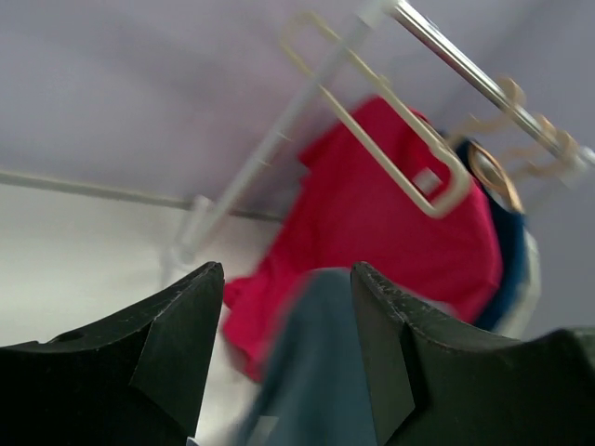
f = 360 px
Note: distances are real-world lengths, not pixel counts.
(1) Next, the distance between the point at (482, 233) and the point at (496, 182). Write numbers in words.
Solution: fourteen centimetres
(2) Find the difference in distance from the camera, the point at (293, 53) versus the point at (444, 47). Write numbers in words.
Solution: eighteen centimetres
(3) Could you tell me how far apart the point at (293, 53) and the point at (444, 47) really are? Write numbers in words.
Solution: twenty-seven centimetres
